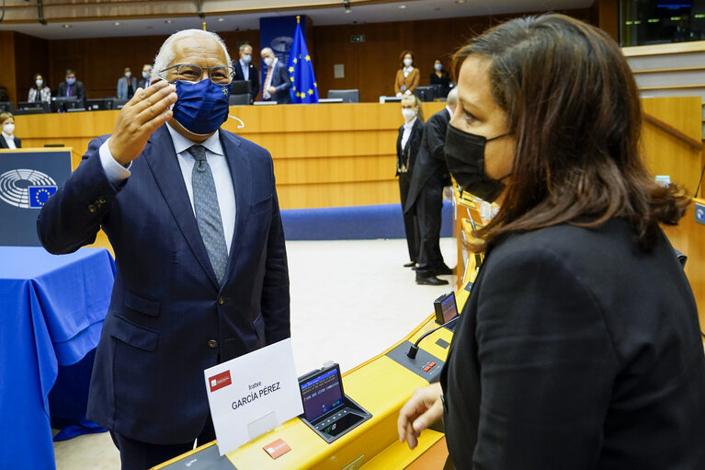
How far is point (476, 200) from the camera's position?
13.7 feet

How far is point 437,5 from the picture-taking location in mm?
12336

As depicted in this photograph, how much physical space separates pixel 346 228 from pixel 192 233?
20.7 ft

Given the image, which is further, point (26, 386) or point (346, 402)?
point (26, 386)

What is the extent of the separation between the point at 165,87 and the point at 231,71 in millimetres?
429

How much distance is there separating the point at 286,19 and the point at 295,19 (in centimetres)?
21

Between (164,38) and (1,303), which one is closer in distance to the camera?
(1,303)

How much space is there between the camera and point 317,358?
3539 mm

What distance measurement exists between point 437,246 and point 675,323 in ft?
15.2

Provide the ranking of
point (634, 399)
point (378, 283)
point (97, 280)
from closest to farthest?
point (634, 399) < point (97, 280) < point (378, 283)

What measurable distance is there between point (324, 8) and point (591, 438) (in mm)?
11885

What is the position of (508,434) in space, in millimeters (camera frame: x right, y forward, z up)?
(168, 615, -215)

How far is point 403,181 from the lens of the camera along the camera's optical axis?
5738 mm

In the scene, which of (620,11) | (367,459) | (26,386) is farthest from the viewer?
(620,11)

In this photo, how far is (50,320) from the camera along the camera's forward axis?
7.12 ft

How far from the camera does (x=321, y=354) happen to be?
3.60m

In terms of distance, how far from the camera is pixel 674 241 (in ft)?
13.0

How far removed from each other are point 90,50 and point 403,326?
14.2 metres

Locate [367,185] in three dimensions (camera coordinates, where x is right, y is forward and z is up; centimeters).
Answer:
(20, 775, 67)

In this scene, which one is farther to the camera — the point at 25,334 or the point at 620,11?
the point at 620,11

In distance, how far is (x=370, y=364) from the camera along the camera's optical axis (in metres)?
1.59

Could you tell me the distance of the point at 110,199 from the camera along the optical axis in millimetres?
1202

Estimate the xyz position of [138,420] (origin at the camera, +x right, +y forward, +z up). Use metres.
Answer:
(-0.49, 1.30, -0.42)
